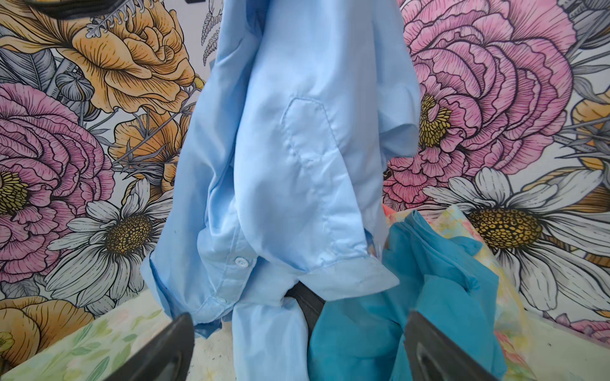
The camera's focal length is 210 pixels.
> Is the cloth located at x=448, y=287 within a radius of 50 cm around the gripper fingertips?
Yes.
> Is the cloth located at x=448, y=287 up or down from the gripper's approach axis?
Down.
